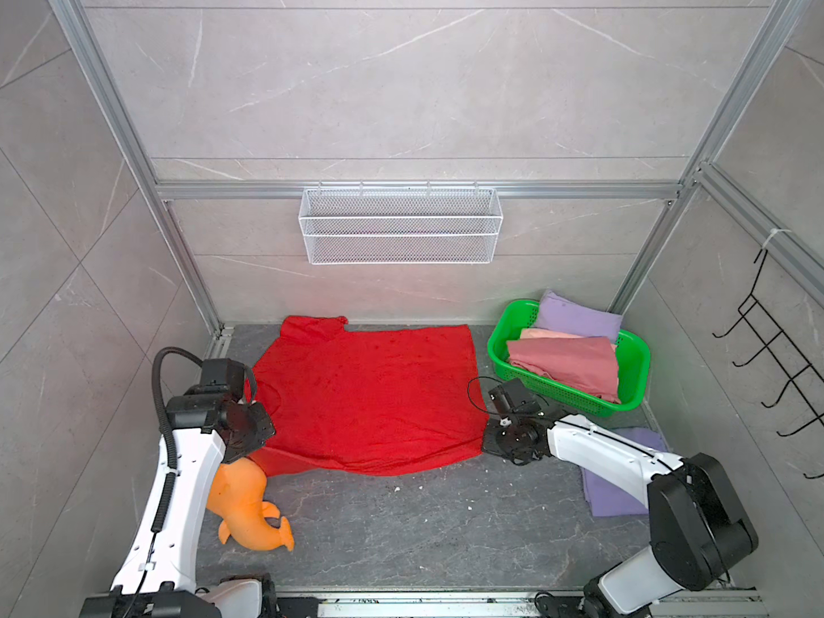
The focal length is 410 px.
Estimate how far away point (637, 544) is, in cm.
83.6
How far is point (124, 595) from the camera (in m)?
0.386
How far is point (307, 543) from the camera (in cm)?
83.9
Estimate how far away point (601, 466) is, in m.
0.561
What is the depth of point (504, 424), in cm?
81.7
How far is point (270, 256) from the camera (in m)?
1.081
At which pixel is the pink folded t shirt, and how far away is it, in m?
(588, 366), 1.014 m
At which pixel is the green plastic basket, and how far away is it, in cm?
(633, 356), 105.0 cm
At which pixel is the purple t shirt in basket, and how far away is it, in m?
(557, 314), 1.086 m
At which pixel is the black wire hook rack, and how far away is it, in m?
(773, 334), 0.728 m
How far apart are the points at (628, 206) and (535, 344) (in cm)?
38.6
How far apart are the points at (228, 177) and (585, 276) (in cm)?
93.7
